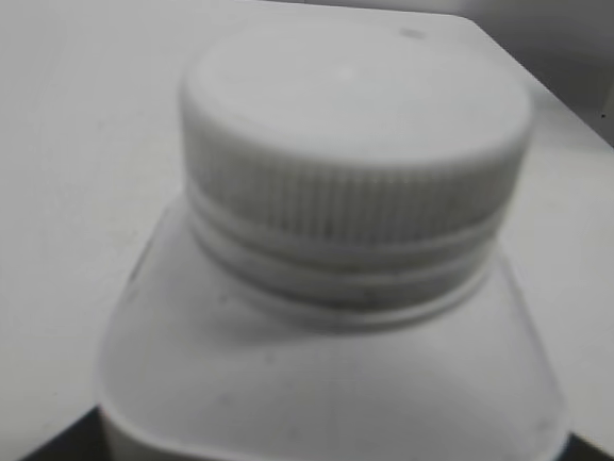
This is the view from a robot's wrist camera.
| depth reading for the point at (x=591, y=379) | 17.7 centimetres |
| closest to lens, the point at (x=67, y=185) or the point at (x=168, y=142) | The point at (x=67, y=185) |
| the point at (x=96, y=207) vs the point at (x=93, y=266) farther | The point at (x=96, y=207) |
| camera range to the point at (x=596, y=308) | 20.6 centimetres |
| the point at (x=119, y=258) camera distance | 20.7 centimetres |
